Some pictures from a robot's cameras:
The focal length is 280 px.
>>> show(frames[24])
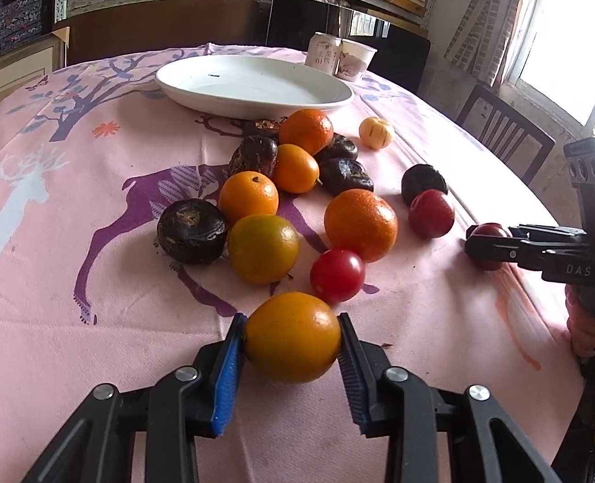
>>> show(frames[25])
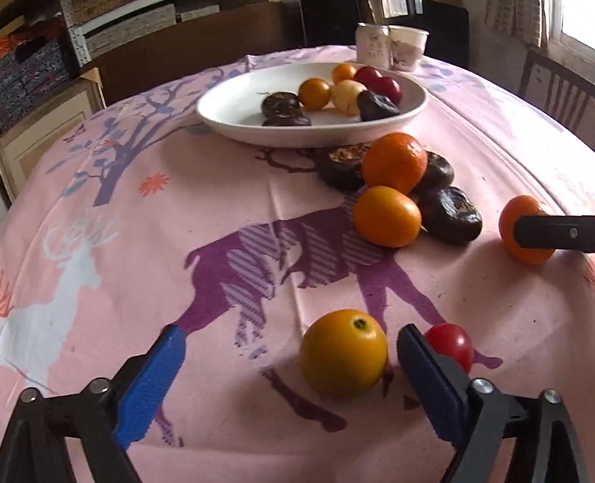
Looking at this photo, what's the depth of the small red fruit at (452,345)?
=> Roughly 10.0 cm
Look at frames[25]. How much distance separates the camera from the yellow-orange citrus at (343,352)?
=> Roughly 9.8 cm
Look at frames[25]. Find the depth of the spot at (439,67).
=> Roughly 42.6 cm
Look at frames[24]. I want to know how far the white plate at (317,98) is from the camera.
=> Roughly 36.3 cm
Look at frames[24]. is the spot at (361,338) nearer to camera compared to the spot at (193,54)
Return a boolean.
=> True
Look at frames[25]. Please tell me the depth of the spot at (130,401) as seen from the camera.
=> Roughly 6.0 cm
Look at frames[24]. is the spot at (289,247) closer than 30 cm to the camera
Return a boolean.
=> True
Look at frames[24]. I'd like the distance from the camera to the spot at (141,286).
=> Roughly 13.3 cm
